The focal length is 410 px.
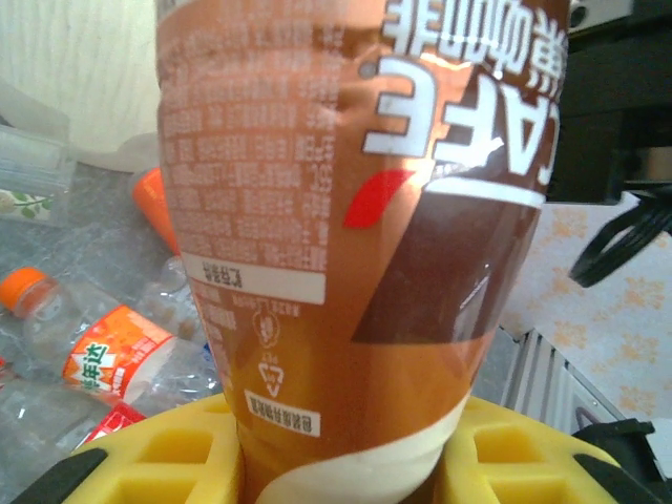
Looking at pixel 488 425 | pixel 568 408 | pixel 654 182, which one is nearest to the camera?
pixel 488 425

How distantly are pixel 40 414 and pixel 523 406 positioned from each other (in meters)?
0.53

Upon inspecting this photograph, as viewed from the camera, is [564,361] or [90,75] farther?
[564,361]

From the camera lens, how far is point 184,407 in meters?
0.08

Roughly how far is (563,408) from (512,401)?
109 mm

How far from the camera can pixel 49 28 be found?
30.5 cm

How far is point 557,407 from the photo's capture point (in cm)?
57.5

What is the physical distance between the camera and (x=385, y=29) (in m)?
0.04

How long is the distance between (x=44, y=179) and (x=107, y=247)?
0.241ft

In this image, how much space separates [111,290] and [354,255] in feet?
1.12

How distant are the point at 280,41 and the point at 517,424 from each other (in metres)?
0.07

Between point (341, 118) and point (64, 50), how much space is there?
36.9cm

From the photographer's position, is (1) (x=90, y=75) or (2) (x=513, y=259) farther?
(1) (x=90, y=75)

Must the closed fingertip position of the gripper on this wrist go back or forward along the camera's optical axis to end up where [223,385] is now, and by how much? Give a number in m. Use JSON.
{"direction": "back", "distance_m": 0.029}

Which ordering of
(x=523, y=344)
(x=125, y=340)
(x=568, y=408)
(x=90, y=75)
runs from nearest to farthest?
(x=125, y=340) → (x=90, y=75) → (x=568, y=408) → (x=523, y=344)

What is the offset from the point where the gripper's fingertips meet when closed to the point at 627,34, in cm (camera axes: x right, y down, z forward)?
(7.8, -9.3, 1.5)

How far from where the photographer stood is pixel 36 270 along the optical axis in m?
0.28

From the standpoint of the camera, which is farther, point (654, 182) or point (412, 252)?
point (654, 182)

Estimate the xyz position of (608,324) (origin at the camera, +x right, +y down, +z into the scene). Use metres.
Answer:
(0.423, 0.110, 0.623)

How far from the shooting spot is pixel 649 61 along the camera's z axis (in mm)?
102

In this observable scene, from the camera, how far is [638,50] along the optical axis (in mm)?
105

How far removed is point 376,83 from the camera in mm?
43

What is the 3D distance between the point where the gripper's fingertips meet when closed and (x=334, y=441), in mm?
40

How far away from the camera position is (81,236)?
13.76 inches

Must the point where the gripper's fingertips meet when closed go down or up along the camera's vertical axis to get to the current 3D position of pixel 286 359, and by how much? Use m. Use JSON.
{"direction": "up", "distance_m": 0.021}

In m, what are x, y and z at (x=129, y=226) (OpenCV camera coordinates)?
(-0.187, -0.025, 0.382)

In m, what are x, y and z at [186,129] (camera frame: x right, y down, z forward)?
(-0.019, -0.016, 0.053)
